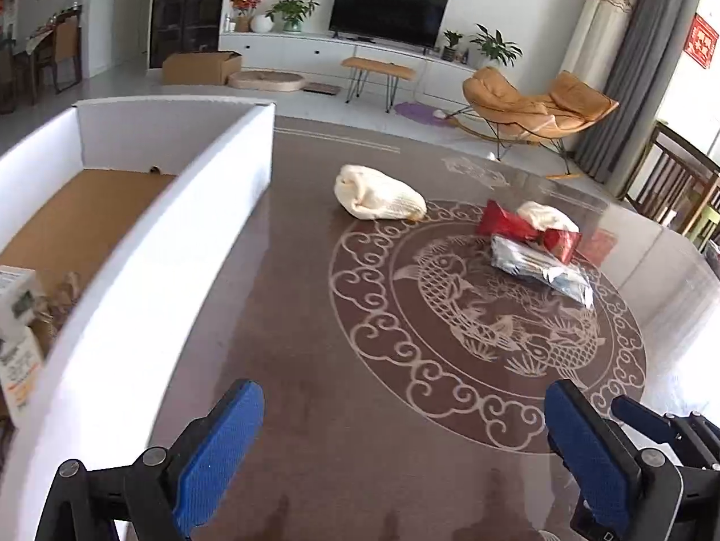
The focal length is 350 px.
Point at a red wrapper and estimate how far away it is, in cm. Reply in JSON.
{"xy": [502, 223], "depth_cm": 38.0}
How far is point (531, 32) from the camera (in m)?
2.191
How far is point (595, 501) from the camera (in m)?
0.068
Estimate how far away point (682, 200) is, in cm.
173.1
